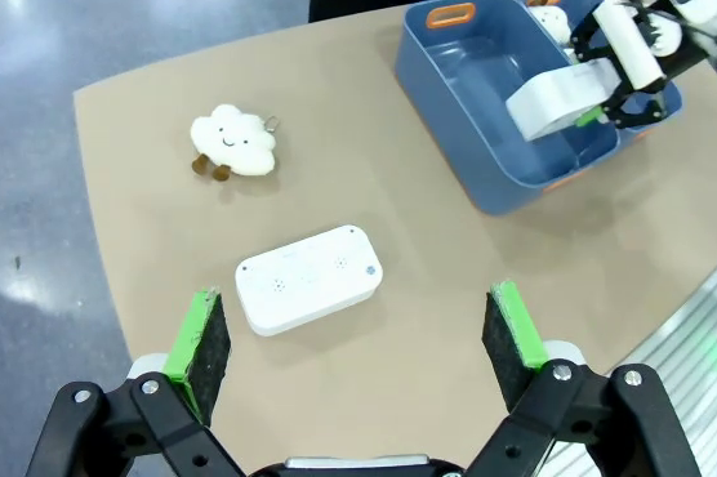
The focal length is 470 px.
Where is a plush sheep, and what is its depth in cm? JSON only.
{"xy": [232, 141], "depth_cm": 49.5}
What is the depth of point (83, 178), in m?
1.347
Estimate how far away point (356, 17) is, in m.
0.671
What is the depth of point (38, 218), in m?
1.251
